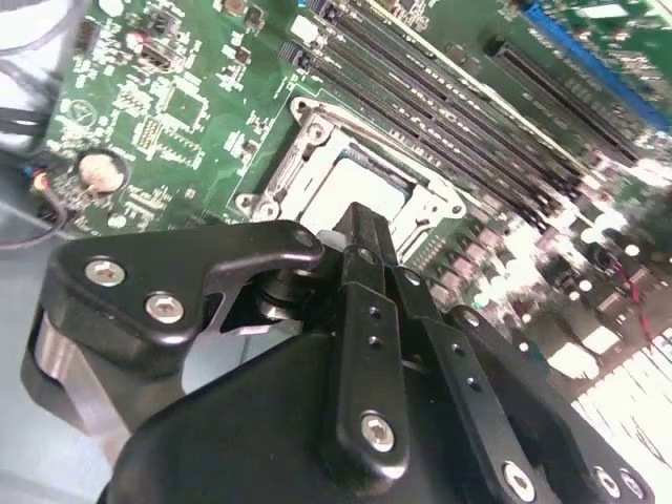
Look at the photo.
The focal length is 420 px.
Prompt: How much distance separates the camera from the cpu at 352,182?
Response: ~205 millimetres

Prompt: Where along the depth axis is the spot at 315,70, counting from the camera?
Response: ~185 millimetres

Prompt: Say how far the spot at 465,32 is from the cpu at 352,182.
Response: ~83 millimetres

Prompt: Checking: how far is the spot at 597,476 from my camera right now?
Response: ~77 millimetres

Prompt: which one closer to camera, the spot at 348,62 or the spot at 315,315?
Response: the spot at 315,315

